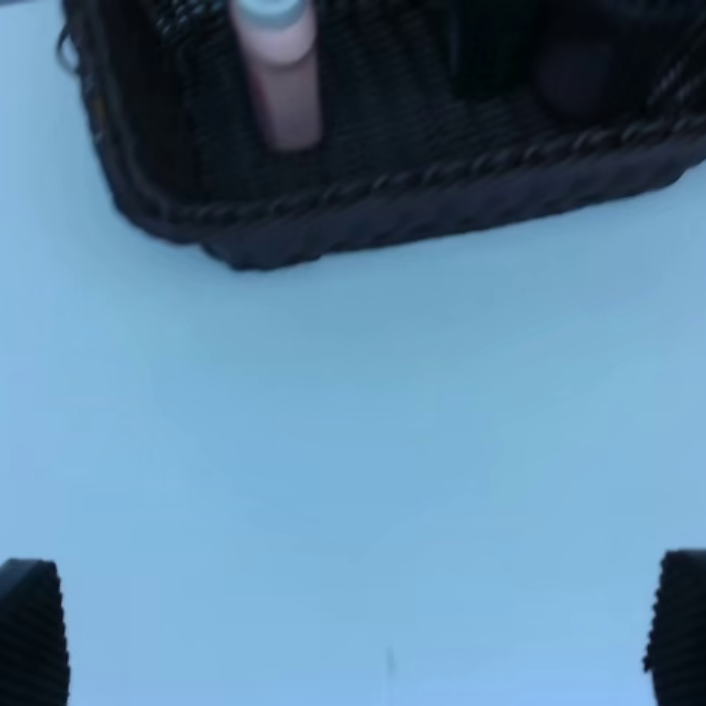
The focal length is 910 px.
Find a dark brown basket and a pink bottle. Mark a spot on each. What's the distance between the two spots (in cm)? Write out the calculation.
Dark brown basket: at (376, 198), depth ≈ 37.1 cm
Pink bottle: at (277, 30), depth ≈ 38.8 cm
Offset in the image plane ≈ 8.4 cm
Depth offset = 38.8 − 37.1 = 1.7 cm
Distance = √(offset in the image plane² + depth offset²) = √(8.4² + 1.7²) = 8.6 cm
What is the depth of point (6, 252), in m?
0.458
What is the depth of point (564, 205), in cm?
44.9
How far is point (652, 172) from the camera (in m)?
0.413
